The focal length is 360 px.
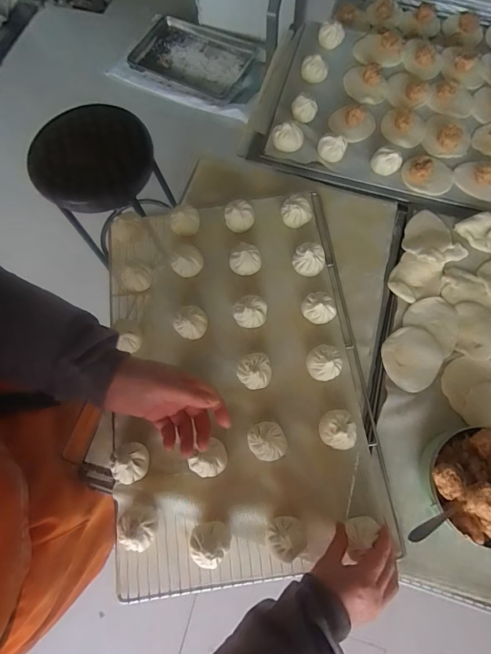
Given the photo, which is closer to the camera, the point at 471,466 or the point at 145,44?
the point at 471,466

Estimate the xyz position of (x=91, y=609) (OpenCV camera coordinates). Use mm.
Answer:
(-484, 889, 1174)

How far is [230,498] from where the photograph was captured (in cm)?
52.0

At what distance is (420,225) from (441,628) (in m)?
1.364

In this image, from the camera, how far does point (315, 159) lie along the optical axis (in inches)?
26.52

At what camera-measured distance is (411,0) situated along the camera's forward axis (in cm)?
81.1

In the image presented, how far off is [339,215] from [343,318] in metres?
0.199

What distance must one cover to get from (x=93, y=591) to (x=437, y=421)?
1.249 metres

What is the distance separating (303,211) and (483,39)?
66.6cm

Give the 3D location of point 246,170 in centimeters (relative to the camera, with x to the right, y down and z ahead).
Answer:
(0.2, -30.6, 68.4)

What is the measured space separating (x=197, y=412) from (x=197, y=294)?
0.244 meters

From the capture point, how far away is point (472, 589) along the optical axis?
490 mm

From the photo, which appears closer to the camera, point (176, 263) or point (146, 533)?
point (146, 533)

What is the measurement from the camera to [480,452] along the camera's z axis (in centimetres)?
47.6

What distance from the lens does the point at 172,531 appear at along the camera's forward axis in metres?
0.511

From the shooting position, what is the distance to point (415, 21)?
813 millimetres

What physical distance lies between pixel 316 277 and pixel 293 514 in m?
0.359

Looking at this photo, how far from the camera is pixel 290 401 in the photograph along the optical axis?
21.29 inches

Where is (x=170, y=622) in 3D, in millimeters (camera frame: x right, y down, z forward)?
(-233, 918, 1156)

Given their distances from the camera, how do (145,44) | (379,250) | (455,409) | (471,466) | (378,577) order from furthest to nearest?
(145,44) > (379,250) > (455,409) > (471,466) > (378,577)

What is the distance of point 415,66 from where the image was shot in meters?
0.732

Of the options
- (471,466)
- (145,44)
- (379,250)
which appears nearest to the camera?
(471,466)
